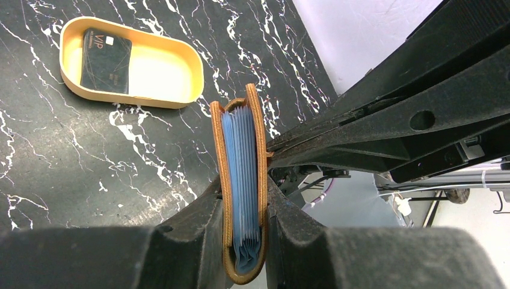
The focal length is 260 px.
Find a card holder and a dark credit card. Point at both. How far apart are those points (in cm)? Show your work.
Card holder: at (238, 123), depth ≈ 10.2 cm
Dark credit card: at (107, 48), depth ≈ 35.3 cm
Difference across the image ≈ 22.9 cm
Depth difference = 35.3 - 10.2 = 25.1 cm
Total distance = sqrt(difference across the image^2 + depth difference^2) = sqrt(22.9^2 + 25.1^2) = 34.0 cm
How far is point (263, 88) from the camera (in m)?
0.56
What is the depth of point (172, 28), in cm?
44.7
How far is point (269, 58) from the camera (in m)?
0.58
